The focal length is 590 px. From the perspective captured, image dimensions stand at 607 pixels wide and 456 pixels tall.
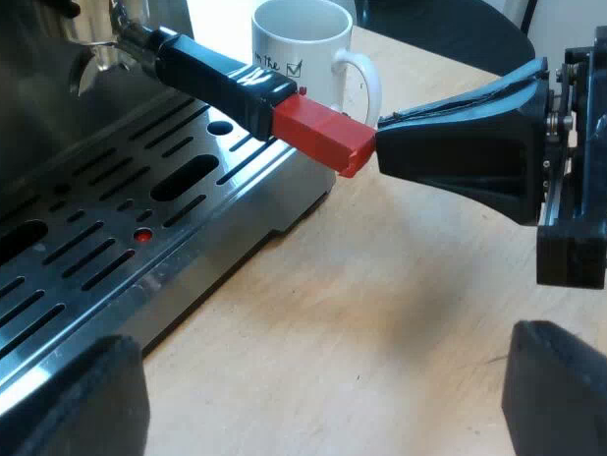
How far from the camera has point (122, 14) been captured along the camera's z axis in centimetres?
30.4

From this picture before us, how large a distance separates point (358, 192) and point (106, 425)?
0.392 meters

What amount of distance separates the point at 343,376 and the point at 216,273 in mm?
99

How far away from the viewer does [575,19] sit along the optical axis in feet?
4.288

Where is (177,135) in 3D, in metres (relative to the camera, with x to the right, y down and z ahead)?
(-0.089, -0.065, 0.423)

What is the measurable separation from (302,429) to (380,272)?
131mm

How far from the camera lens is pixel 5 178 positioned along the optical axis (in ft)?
1.209

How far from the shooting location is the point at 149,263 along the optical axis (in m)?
0.337

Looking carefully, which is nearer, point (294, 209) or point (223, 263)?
point (223, 263)

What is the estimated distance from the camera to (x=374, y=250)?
1.420ft

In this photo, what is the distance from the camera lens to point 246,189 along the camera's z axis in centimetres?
38.5

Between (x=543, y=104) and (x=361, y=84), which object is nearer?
(x=543, y=104)

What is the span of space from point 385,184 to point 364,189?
19 millimetres

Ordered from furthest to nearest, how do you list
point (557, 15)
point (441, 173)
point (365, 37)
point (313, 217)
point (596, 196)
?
point (557, 15) → point (365, 37) → point (313, 217) → point (441, 173) → point (596, 196)

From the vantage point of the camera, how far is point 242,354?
36.3cm

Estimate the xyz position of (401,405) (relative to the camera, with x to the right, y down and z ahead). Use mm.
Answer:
(57, 103, 344)

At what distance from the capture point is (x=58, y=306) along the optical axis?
12.31 inches

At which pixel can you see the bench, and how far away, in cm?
(378,305), 39.6 cm
